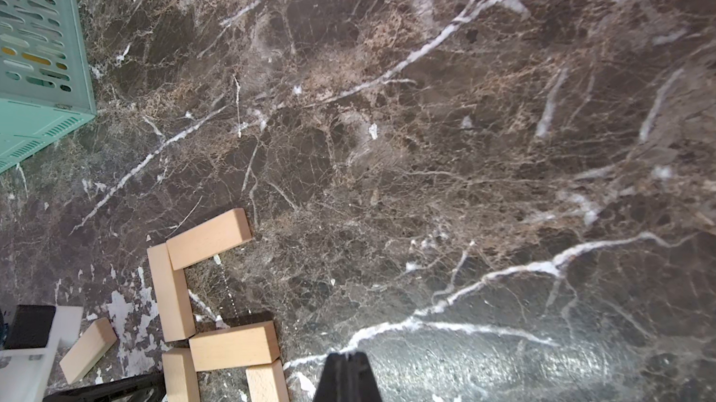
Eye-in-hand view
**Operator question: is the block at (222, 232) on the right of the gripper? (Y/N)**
N

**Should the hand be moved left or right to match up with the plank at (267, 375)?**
Left, judging by the image.

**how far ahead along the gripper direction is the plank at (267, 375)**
That'd be 11.6 cm.

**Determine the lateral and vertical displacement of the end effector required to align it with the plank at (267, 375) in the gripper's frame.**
In the tool frame, pointing the fingers straight at the plank at (267, 375) calls for a shift of 6.8 cm left and 16.8 cm down.

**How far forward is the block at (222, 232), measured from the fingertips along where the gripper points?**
Approximately 17.9 cm.

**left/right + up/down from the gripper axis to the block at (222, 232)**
It's 11.2 cm left and 7.4 cm down in the gripper's frame.

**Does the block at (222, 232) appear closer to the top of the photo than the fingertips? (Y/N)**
Y.

